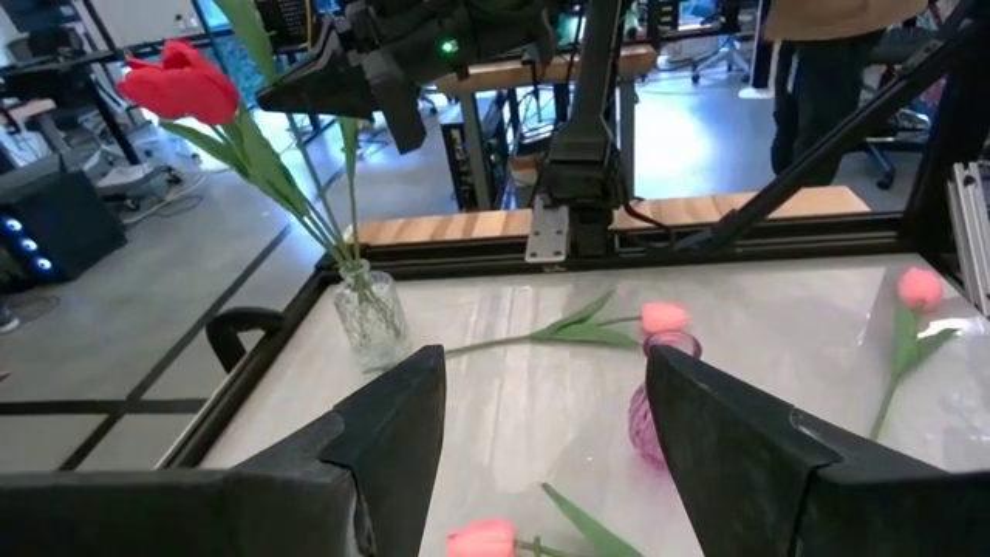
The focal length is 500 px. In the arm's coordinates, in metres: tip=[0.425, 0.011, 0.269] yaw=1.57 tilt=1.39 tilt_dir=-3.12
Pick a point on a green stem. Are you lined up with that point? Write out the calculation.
Green stem: pixel (894, 379)
Spot straight below the gripper: below the image
Offset right in the image ≈ 0.289 m
Offset up in the image ≈ 0.232 m
Image right, in the arm's axes = (cos(yaw), sin(yaw)) = (cos(1.57), sin(1.57)) = (0.001, 1.000)
Image up, in the arm's axes = (-sin(yaw), cos(yaw)) = (-1.000, 0.001)
Move = offset right × image right + offset up × image up = 0.289 × (0.001, 1.000) + 0.232 × (-1.000, 0.001) = (-0.232, 0.289) m
Goal = tip + move = (0.425, 0.011) + (-0.232, 0.289) = (0.193, 0.300) m
Distance to move = √((-0.232)² + 0.289²) = 0.371 m
Lined up (within 0.02 m)? 0.371 ≥ 0.02, so no
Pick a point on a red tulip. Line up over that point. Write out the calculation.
Red tulip: pixel (180, 87)
Spot straight below the gripper: below the image
Offset right in the image ≈ -0.214 m
Offset up in the image ≈ 0.259 m
Image right, in the arm's axes = (cos(yaw), sin(yaw)) = (cos(1.57), sin(1.57)) = (0.001, 1.000)
Image up, in the arm's axes = (-sin(yaw), cos(yaw)) = (-1.000, 0.001)
Move = offset right × image right + offset up × image up = -0.214 × (0.001, 1.000) + 0.259 × (-1.000, 0.001) = (-0.259, -0.214) m
Goal = tip + move = (0.425, 0.011) + (-0.259, -0.214) = (0.166, -0.203) m
Distance to move = √((-0.259)² + (-0.214)²) = 0.336 m
Lined up before the move (within 0.02 m)? 0.336 ≥ 0.02, so no
